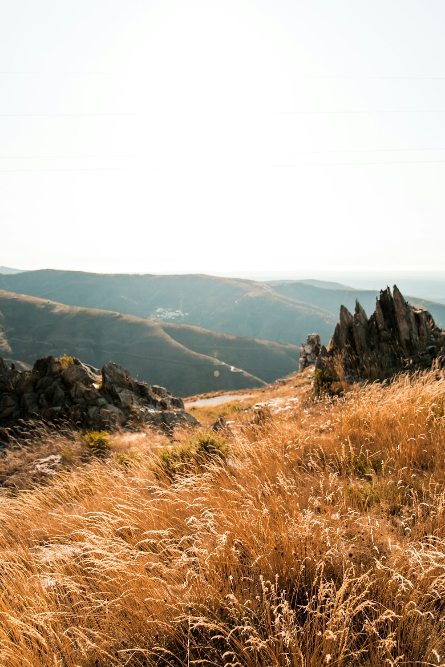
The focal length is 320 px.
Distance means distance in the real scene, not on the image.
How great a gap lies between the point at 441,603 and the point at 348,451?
250 centimetres

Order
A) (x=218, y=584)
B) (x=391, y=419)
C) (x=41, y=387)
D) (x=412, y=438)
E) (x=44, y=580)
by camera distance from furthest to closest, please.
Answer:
1. (x=41, y=387)
2. (x=391, y=419)
3. (x=412, y=438)
4. (x=44, y=580)
5. (x=218, y=584)

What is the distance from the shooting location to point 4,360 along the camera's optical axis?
15.4 meters

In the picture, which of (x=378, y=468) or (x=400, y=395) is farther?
(x=400, y=395)

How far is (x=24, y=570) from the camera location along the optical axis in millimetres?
3068

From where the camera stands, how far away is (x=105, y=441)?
30.6 feet

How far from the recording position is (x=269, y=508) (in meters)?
3.19

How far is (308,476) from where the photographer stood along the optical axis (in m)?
4.08

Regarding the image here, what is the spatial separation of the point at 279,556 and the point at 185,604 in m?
0.78

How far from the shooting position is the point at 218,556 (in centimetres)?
242

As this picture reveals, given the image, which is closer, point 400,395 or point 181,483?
point 181,483

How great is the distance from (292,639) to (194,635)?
3.10ft

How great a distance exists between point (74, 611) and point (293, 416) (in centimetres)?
652

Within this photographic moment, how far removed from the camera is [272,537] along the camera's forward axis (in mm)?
2488

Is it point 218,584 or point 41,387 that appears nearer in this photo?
point 218,584

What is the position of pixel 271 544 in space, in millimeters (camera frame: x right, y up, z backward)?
(384, -1663, -2508)

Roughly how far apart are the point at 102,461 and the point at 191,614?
623 cm

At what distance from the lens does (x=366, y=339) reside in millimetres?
14273

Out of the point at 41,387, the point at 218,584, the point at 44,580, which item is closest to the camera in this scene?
the point at 218,584

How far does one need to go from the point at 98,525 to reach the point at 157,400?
11.9m

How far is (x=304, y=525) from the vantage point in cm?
239

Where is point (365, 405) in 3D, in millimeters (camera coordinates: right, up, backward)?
(2640, -1335, -5875)

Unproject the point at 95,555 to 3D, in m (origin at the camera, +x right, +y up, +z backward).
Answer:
(-1.25, -2.18, -3.13)
